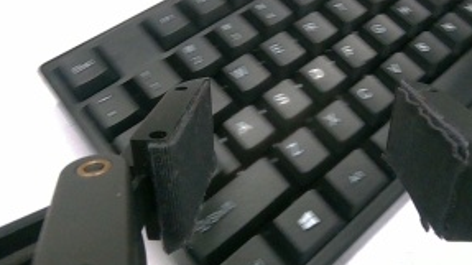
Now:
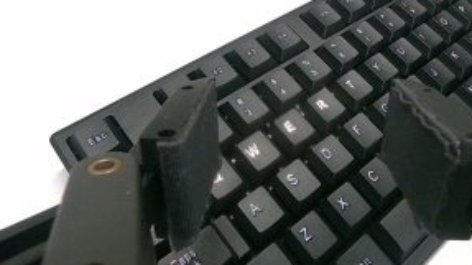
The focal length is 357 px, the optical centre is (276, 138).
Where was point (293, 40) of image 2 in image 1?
out of view
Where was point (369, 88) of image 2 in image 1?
[361, 9]
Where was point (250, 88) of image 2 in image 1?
[238, 14]
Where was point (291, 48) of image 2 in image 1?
out of view
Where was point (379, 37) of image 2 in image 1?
out of view
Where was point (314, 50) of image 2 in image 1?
out of view
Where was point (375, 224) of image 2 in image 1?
[369, 140]
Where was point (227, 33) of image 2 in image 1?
out of view
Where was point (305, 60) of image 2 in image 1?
out of view
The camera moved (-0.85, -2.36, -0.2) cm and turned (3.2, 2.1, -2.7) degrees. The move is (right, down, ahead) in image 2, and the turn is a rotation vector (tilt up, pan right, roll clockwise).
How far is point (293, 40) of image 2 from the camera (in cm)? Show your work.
Same point in image 1: out of view, so can't triangulate
Depth by eye ≈ 17.2 cm
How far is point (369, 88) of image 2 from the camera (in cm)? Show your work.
Same point in image 1: (361, 9)
Lens distortion: small
Corrected for the turn = (361, 9) rotated by (-3.2, -2.1, 2.7) degrees = (351, 36)
Disparity in y = 36 - 88 = -52 px
Pixels from centre = 36 - 138 = -102 px
Depth = (focal length * move down - pixels from centre * move ahead) / disparity = (357 * (-2.36) - (-102) * (-0.2)) / (-52) = (-842.52 - 20.4) / (-52) = -862.92 / (-52) = 16.6 cm
